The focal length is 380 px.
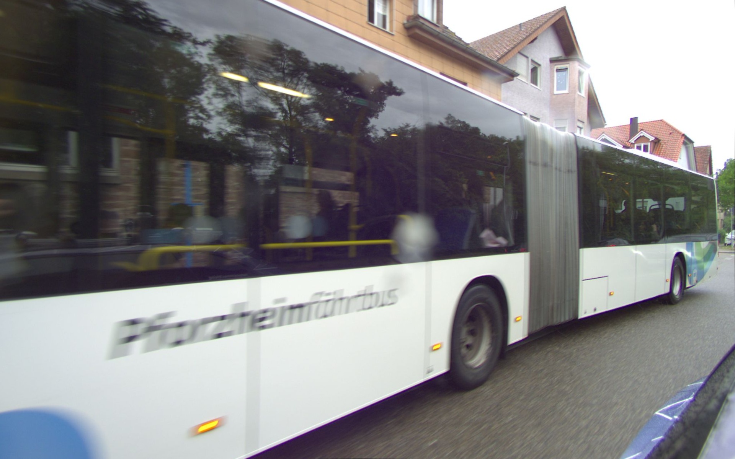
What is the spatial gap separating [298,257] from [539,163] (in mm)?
3071

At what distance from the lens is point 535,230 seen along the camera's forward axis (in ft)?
14.4

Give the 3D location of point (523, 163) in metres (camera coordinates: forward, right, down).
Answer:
(4.23, 1.79, -0.66)

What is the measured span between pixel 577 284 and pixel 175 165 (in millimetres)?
5007

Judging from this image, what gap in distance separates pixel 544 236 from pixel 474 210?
1.52 meters

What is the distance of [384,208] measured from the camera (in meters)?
5.69

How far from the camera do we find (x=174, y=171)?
3396 mm

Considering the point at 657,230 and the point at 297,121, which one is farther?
the point at 657,230

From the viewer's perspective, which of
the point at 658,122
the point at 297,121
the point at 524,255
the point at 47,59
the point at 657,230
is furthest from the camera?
the point at 658,122

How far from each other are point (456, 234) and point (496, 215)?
91 centimetres

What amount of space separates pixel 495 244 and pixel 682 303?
6340 millimetres

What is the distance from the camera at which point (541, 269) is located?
4462 millimetres

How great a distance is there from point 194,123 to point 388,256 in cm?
232

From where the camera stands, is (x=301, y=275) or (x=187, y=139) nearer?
(x=187, y=139)

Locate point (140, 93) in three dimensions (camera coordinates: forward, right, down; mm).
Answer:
(2421, -1417, -809)

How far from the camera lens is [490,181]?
3.72m

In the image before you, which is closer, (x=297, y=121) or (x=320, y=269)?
(x=297, y=121)

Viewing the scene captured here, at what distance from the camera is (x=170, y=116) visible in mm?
3591

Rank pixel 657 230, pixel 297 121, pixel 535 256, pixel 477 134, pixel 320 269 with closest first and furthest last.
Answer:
pixel 297 121 → pixel 477 134 → pixel 535 256 → pixel 320 269 → pixel 657 230

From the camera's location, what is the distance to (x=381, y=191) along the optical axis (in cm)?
608

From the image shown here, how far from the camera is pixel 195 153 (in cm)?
414

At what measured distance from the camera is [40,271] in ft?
4.70

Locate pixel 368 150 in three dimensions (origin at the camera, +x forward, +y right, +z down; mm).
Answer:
(5355, 85, -1018)
